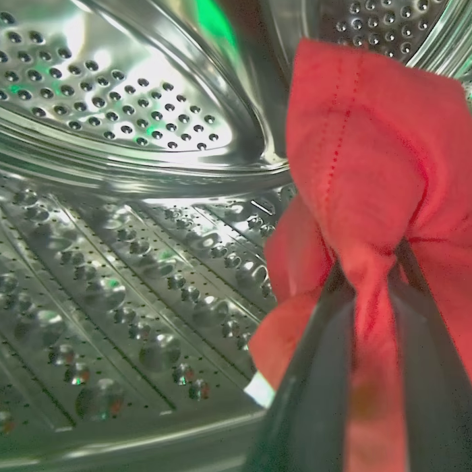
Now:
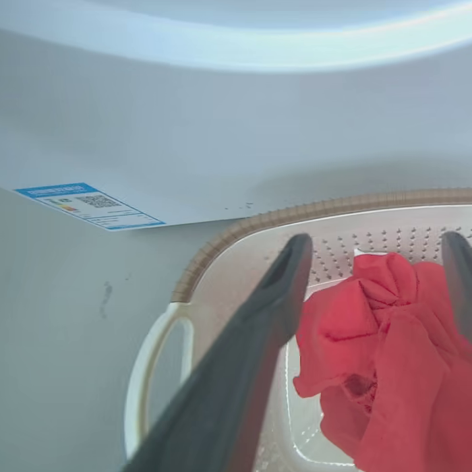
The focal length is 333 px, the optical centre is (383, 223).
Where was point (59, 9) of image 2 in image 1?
out of view
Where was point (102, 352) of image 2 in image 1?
out of view
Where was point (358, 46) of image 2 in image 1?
out of view
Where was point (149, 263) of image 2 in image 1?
out of view
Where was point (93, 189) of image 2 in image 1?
out of view
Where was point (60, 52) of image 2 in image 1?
out of view
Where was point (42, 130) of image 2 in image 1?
out of view
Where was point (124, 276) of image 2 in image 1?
out of view
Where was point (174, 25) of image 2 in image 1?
out of view
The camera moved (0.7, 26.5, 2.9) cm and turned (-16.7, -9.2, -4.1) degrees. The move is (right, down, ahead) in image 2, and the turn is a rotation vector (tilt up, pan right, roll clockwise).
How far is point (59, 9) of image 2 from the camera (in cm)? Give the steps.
Same point in image 1: out of view, so can't triangulate
Depth by eye ≈ 14.7 cm
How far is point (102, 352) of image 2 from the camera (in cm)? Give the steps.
Same point in image 1: out of view, so can't triangulate
Depth by eye ≈ 36.1 cm
